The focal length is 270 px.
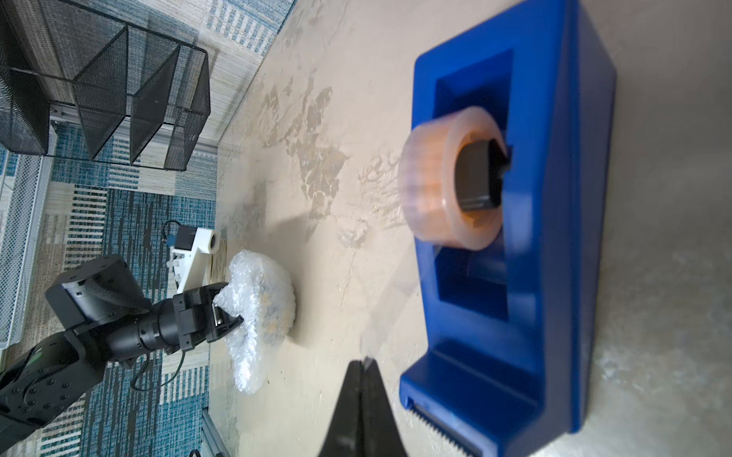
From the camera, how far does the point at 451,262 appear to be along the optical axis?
4.96 inches

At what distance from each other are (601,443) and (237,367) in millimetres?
282

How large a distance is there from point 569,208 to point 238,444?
63.2 centimetres

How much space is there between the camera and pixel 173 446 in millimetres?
721

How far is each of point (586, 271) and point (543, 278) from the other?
33 millimetres

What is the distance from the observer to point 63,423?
60.3 centimetres

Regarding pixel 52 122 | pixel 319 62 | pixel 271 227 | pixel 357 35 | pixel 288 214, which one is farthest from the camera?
pixel 52 122

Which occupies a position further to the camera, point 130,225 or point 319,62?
point 130,225

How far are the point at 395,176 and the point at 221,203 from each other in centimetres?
65.4

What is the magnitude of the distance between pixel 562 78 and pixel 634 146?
0.064m

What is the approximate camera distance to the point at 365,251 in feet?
0.810

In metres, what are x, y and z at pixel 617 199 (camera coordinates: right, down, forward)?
(0.109, -0.012, 0.117)

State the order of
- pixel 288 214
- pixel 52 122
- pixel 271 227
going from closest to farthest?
pixel 288 214 < pixel 271 227 < pixel 52 122

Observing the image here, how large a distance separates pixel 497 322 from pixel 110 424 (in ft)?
3.172

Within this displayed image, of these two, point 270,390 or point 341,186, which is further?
point 270,390

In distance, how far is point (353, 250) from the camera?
0.260m

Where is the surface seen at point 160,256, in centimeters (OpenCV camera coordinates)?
(-58.8, 7.5, 75.4)

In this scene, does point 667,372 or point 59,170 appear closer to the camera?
point 667,372

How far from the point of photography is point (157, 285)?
0.741 meters

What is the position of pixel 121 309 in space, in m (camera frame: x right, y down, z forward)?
(-0.290, 0.089, 0.312)

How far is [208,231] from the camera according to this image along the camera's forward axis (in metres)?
0.354

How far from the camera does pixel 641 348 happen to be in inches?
4.34

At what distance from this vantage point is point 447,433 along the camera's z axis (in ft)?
0.327
